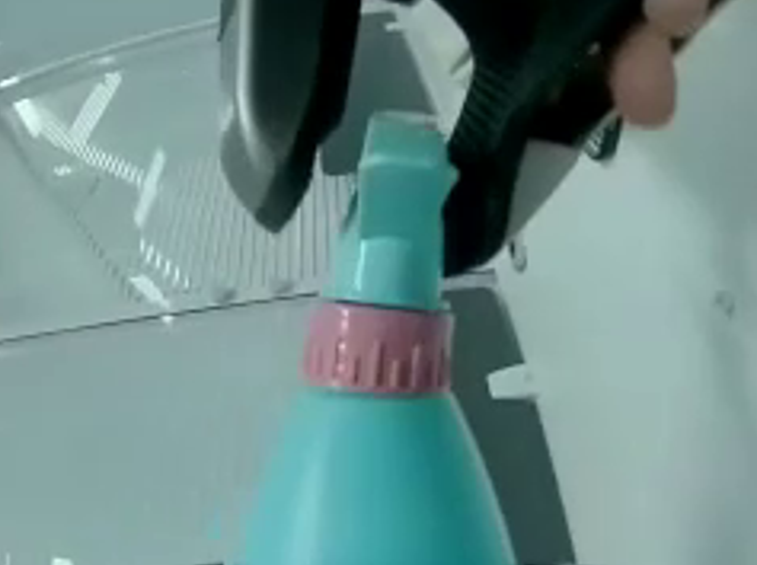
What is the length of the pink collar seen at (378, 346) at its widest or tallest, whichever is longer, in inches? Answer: 1.0 in
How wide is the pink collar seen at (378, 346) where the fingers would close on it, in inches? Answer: 0.6 in
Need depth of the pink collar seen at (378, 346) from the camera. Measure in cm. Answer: 7.8 cm
